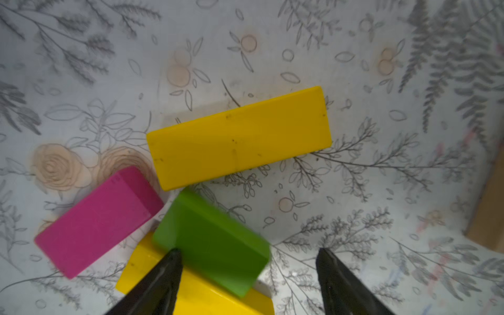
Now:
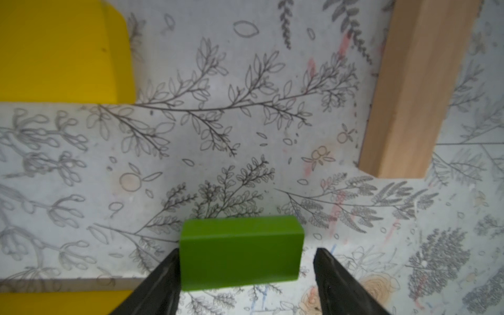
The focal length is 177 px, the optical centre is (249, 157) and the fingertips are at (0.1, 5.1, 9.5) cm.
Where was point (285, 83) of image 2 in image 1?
[417, 156]
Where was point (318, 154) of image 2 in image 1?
[432, 216]
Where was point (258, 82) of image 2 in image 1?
[397, 152]
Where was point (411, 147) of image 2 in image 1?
out of view
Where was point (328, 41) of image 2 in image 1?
[456, 132]
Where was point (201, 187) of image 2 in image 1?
[333, 221]
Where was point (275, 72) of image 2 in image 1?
[411, 147]
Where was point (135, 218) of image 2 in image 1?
[278, 232]
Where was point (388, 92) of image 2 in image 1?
out of view
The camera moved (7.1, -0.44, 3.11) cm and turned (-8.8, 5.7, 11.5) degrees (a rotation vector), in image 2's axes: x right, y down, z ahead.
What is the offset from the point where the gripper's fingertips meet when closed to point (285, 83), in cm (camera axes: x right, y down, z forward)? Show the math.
Match in image 1: (417, 156)
Lens distortion: small
Without the rotation = (417, 156) rotated by (8.8, -5.7, -11.5) degrees = (384, 100)
Shift in x = 384 - 285 = 99 px
Pixels from centre = 384 - 249 = 135 px
Depth = (focal length * move right - pixels from centre * move ahead) / shift = (177 * 7.1 - 135 * 3.11) / 99 = (1256.7 - 419.85) / 99 = 836.85 / 99 = 8.5 cm
Right of the camera ~ 1.7 cm
Down from the camera ~ -3.3 cm
From the fingertips = (right, down, depth) - fingertips = (1.7, -3.3, 8.5) - (0.1, 5.1, 9.5) = (1.6, -8.4, -1.0) cm
Would the fingertips close on that exact spot? no
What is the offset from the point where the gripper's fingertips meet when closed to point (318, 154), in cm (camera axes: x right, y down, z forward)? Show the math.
Match in image 1: (432, 216)
Lens distortion: small
Without the rotation = (432, 216) rotated by (8.8, -5.7, -11.5) degrees = (400, 152)
Shift in x = 400 - 318 = 82 px
Pixels from centre = 400 - 249 = 151 px
Depth = (focal length * move right - pixels from centre * move ahead) / shift = (177 * 7.1 - 151 * 3.11) / 82 = (1256.7 - 469.61) / 82 = 787.09 / 82 = 9.6 cm
Right of the camera = (x - centre x) * depth / focal length = (318 - 249) * 9.6 / 177 = 3.7 cm
Down from the camera = (y - centre y) * depth / focal length = (154 - 157) * 9.6 / 177 = -0.2 cm
From the fingertips = (right, down, depth) - fingertips = (3.7, -0.2, 9.6) - (0.1, 5.1, 9.5) = (3.6, -5.3, 0.1) cm
Would the fingertips close on that exact spot? no
